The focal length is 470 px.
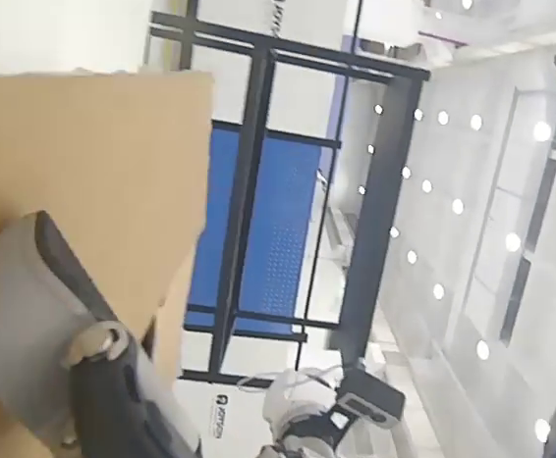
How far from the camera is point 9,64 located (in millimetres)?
372

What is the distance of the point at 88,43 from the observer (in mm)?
501

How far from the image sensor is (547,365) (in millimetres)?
4396

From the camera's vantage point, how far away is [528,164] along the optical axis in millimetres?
4933

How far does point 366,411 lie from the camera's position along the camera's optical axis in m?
0.48

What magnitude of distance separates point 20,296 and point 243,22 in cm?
304.4

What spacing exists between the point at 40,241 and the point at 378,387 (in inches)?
17.19

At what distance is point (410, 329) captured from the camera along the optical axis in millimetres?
6410

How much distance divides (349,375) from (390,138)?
0.70 m

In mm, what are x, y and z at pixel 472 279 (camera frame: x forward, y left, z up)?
(5599, -2403, -637)

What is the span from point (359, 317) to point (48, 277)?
1.15 meters

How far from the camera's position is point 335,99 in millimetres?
2926

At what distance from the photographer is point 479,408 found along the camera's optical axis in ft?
17.30

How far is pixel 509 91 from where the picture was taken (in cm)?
519.2

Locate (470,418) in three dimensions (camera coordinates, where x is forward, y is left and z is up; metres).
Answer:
(5.287, -2.235, -2.250)

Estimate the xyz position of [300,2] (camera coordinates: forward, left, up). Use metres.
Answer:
(2.803, -0.124, 1.370)
